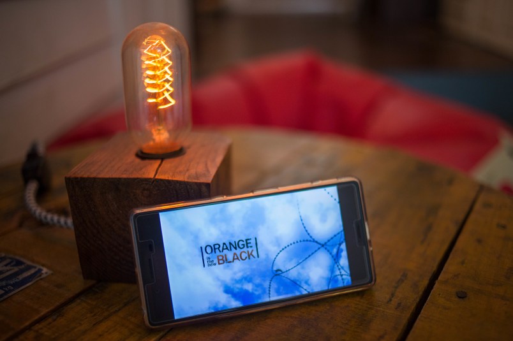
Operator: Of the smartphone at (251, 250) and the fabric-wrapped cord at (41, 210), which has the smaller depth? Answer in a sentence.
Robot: Looking at the smartphone at (251, 250) and the fabric-wrapped cord at (41, 210), the camera sits closer to the smartphone.
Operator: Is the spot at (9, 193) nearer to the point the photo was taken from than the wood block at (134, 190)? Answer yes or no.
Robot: No.
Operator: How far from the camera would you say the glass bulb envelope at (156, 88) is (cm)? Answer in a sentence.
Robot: The estimated depth of the glass bulb envelope at (156, 88) from the camera is 51.1 centimetres.
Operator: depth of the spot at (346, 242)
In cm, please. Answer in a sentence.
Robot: Looking through the camera, the spot at (346, 242) is about 49.2 centimetres away.
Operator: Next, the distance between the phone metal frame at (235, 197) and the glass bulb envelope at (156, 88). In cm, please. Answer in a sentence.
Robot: distance from the phone metal frame at (235, 197) to the glass bulb envelope at (156, 88) is roughly 9.6 centimetres
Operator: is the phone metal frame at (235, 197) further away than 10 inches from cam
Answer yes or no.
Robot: Yes.
